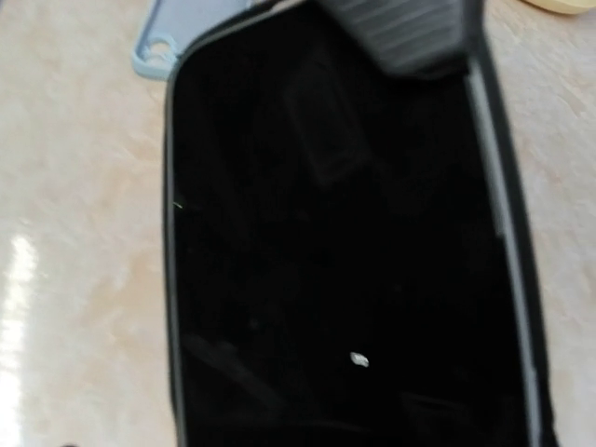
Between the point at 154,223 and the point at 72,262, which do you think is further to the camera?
the point at 154,223

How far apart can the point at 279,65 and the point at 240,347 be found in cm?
5.7

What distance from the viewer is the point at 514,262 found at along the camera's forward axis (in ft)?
0.229

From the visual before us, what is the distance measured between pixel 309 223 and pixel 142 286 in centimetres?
17.0

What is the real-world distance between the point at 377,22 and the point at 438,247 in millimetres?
40

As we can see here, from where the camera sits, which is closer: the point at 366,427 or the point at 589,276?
the point at 366,427

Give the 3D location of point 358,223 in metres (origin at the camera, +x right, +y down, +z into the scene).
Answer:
(0.012, 0.000, 0.083)

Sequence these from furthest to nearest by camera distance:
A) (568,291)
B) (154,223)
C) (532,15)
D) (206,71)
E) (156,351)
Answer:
1. (532,15)
2. (568,291)
3. (154,223)
4. (156,351)
5. (206,71)

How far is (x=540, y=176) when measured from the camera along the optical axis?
0.344 m

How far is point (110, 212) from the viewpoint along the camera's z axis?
0.827 feet

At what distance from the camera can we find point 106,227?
247 millimetres

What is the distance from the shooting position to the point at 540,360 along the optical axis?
0.068 m

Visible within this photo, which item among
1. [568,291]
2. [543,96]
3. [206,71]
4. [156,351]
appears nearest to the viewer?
[206,71]

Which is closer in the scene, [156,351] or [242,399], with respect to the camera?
[242,399]

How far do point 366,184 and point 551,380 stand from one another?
24.4cm

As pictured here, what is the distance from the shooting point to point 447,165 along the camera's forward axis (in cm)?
7.7

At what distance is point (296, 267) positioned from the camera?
0.287 ft

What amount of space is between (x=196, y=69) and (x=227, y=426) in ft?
0.260

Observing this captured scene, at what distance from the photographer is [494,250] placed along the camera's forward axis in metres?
0.071

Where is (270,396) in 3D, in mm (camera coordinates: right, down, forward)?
(-4, 33, 87)

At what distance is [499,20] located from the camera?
18.11 inches

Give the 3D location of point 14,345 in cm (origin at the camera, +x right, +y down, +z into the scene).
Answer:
(-13.3, 5.8, 20.4)
